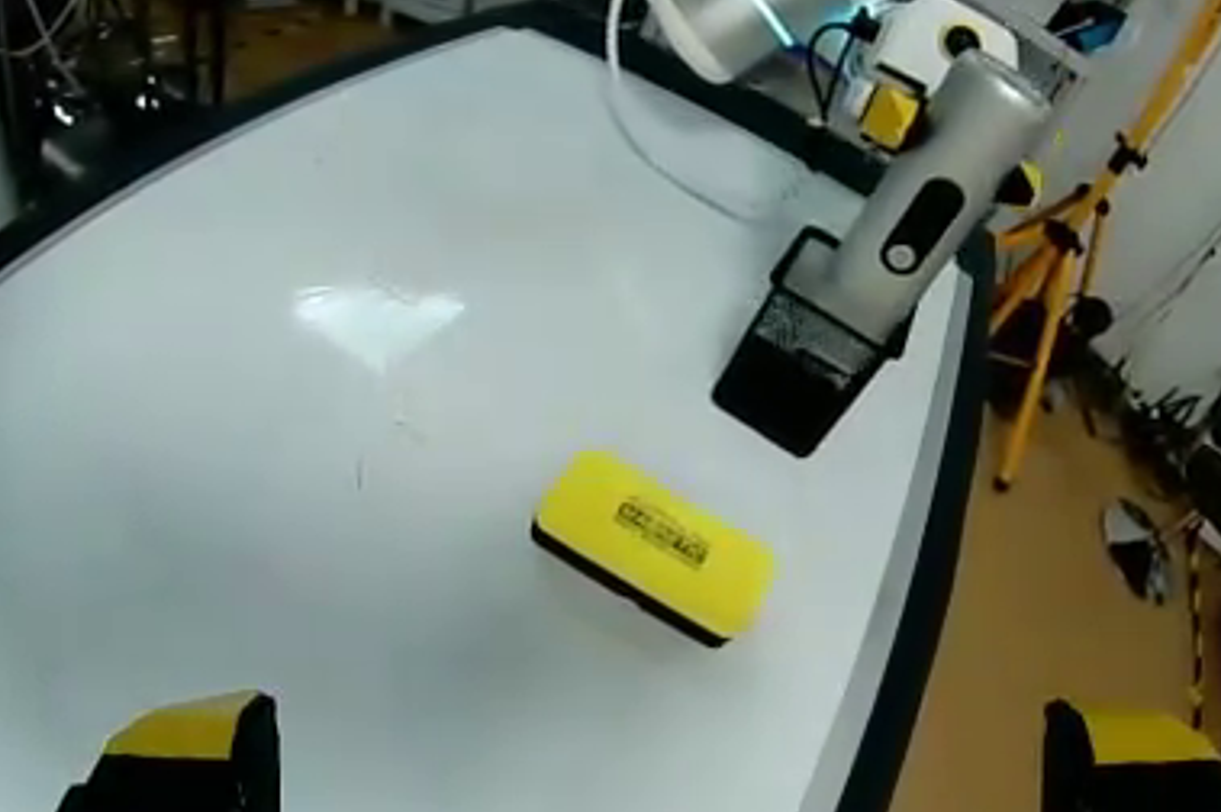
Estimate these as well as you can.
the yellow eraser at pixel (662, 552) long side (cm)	10.9
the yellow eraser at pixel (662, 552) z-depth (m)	0.301
